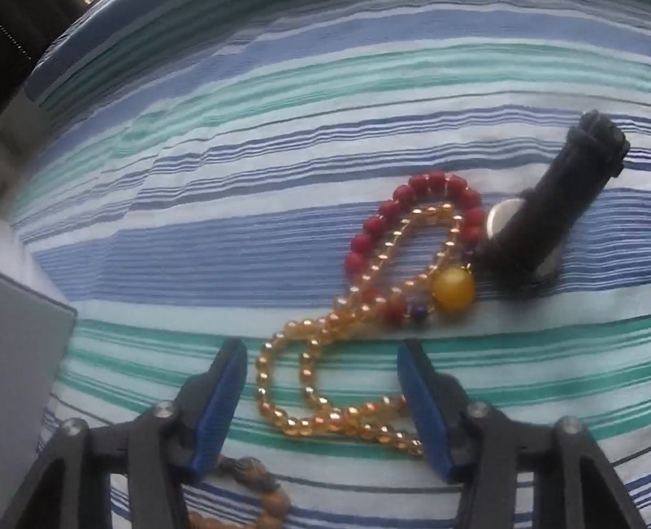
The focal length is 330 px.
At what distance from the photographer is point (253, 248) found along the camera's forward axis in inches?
6.80

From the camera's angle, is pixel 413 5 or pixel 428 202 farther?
pixel 413 5

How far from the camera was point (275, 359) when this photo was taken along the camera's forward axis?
14.5 cm

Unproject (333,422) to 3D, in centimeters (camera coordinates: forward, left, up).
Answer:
(12.4, -0.3, -6.4)

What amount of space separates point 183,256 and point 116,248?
73mm

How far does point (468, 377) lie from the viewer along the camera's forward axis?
0.12 m

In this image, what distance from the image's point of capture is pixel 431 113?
0.570ft

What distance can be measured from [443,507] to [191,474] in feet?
0.32

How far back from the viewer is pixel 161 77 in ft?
1.02

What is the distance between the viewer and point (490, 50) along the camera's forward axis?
18.2cm

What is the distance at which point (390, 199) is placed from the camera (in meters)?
0.15

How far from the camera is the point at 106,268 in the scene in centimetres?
20.7

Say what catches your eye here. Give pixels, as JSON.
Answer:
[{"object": "amber necklace", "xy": [327, 402]}]

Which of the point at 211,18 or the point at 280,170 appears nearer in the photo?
the point at 280,170

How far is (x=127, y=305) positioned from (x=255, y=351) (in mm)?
103

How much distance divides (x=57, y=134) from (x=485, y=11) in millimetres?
635

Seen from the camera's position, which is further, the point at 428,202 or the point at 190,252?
the point at 190,252

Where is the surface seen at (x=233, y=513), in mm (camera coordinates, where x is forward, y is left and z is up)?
(120, 43, -118)
